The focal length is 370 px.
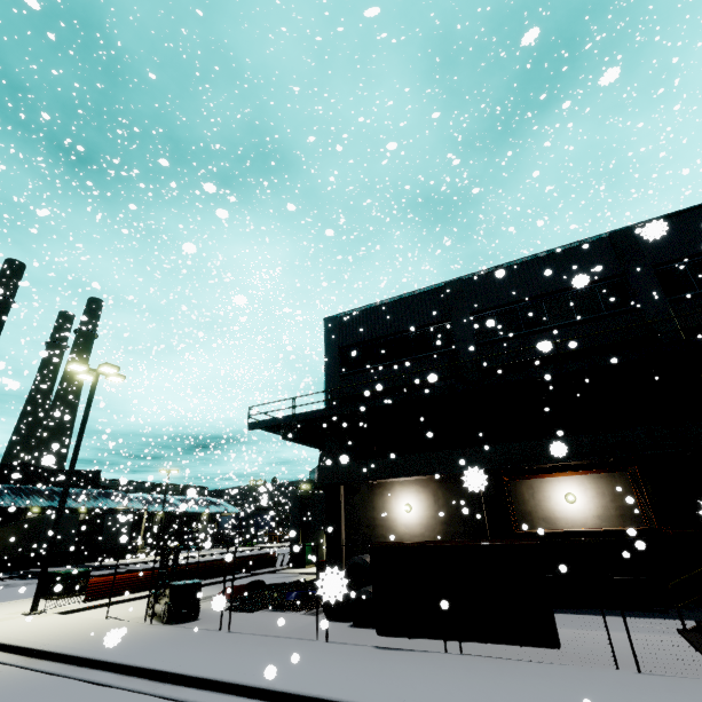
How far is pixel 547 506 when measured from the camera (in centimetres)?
1493

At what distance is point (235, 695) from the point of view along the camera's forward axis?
666 centimetres

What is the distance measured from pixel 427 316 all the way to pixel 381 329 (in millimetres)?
2824

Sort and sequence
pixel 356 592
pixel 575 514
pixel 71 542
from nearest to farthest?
1. pixel 356 592
2. pixel 575 514
3. pixel 71 542

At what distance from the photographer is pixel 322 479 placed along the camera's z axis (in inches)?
733

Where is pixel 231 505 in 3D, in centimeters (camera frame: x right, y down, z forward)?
(-2307, 3023, 7098)

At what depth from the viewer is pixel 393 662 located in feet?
24.1

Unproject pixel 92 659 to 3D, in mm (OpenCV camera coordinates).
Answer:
(-6020, 7198, 8477)

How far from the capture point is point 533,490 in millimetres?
15381

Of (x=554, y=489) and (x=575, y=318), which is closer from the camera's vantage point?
(x=554, y=489)

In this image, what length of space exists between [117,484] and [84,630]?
57.4 metres

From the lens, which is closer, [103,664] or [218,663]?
[218,663]

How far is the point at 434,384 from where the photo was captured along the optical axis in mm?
19153

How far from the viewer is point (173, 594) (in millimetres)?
12171

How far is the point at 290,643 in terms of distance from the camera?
29.2ft

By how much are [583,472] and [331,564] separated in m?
12.2

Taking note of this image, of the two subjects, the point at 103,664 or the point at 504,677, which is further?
the point at 103,664

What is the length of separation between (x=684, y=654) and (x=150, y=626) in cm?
1370

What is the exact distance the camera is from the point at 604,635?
891 centimetres

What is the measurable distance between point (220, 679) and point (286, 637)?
113 inches

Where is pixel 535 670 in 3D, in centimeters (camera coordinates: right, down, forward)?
(341, 592, 664)

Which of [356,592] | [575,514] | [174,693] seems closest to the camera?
[174,693]

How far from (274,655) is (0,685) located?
19.4ft
